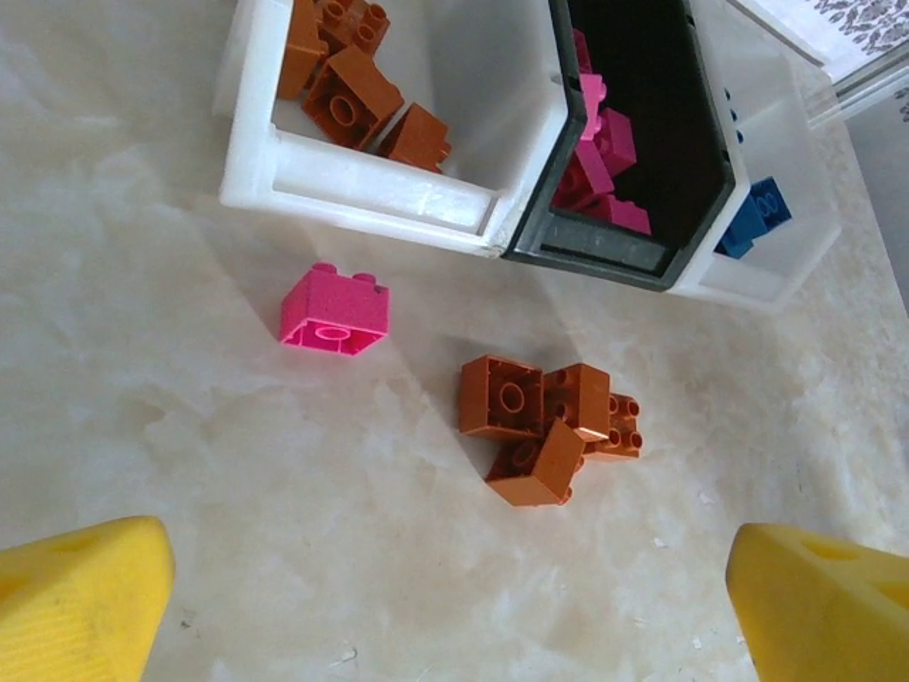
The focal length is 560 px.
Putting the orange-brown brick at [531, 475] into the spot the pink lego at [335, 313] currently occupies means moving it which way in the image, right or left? Left
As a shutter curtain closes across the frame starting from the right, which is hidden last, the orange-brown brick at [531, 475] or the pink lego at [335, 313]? The pink lego
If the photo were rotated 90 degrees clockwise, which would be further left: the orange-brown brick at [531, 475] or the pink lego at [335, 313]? The orange-brown brick
